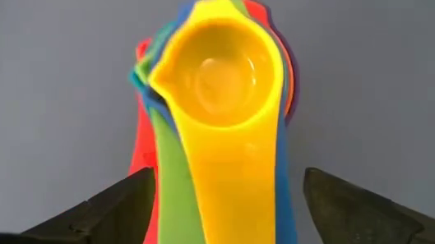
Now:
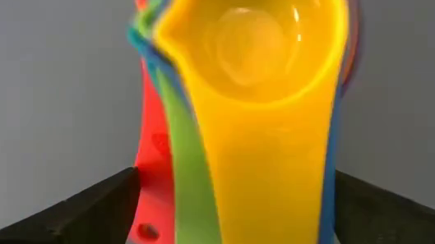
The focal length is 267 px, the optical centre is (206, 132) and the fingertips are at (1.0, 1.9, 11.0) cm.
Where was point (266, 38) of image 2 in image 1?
[230, 82]
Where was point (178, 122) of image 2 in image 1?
[165, 143]
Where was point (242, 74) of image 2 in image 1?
[214, 108]
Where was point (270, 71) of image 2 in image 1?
[233, 105]
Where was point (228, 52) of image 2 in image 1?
[204, 92]
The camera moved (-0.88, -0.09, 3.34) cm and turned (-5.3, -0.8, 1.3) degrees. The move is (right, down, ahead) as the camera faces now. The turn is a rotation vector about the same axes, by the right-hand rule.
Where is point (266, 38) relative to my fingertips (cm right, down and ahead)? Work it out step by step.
Same point in image 1: (230, 82)
Lens distortion: small
Corrected for the turn = (230, 82) rotated by (5.3, 0.8, -1.3) degrees = (233, 55)
Parallax in x = 233 − 266 = -33 px
Pixels from centre = 233 − 206 = 27 px
Depth = (focal length × move right − pixels from centre × move ahead) / parallax = (267 × (-0.88) − 27 × 3.34) / (-33) = (-234.96 − 90.18) / (-33) = -325.14 / (-33) = 9.9 cm
Right of the camera = (x − centre x) × depth / focal length = (266 − 206) × 9.9 / 267 = 2.2 cm
Down from the camera = (y − centre y) × depth / focal length = (38 − 132) × 9.9 / 267 = -3.5 cm
Offset = (right, down, depth) − fingertips = (2.2, -3.5, 9.9) − (1.0, 1.9, 11.0) = (1.2, -5.4, -1.1) cm
Is that point where the fingertips would close? no
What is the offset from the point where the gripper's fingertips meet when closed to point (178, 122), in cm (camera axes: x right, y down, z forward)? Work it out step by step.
Same point in image 1: (165, 143)
Lens distortion: small
Corrected for the turn = (165, 143) rotated by (5.3, 0.8, -1.3) degrees = (169, 119)
Parallax in x = 169 − 178 = -9 px, too small to triangulate
Depth ≈ 10.0 cm
Right of the camera = (x − centre x) × depth / focal length = (178 − 206) × 10.0 / 267 = -1.0 cm
Down from the camera = (y − centre y) × depth / focal length = (122 − 132) × 10.0 / 267 = -0.4 cm
Offset = (right, down, depth) − fingertips = (-1.0, -0.4, 10.0) − (1.0, 1.9, 11.0) = (-2.0, -2.3, -1.0) cm
Is that point where the fingertips would close? no
